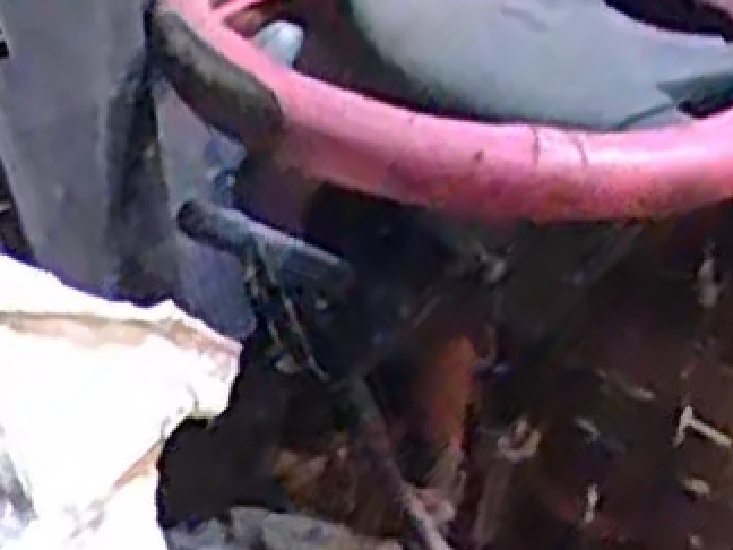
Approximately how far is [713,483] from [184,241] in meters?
0.373

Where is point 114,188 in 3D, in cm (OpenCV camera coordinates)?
(-13.3, -4.5, 79.1)

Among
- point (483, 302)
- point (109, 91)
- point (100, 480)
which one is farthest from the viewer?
point (483, 302)

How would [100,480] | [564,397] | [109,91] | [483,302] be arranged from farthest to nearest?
[564,397]
[483,302]
[109,91]
[100,480]

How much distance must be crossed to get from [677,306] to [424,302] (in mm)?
149

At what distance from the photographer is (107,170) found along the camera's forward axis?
2.580ft

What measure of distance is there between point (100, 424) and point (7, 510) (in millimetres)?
72

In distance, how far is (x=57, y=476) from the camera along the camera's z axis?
0.657 meters

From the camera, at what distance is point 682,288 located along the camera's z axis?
0.853 m

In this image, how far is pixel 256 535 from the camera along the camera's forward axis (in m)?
0.928

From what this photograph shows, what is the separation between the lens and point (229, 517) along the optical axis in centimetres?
94.7

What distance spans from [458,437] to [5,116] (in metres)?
0.350

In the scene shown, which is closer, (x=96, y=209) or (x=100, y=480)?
(x=100, y=480)

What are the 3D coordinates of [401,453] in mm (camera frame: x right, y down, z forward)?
(22, 112, 936)

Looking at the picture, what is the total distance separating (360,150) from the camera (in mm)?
694

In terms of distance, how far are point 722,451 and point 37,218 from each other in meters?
0.447

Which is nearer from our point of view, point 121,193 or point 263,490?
point 121,193

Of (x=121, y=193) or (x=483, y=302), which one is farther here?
(x=483, y=302)

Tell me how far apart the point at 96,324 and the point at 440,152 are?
18.4 centimetres

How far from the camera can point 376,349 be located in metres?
0.910

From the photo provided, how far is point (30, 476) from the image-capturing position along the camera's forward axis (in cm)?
64.7

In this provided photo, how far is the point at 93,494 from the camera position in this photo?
0.673 metres

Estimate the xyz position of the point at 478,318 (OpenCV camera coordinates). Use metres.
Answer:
(0.066, 0.025, 0.882)
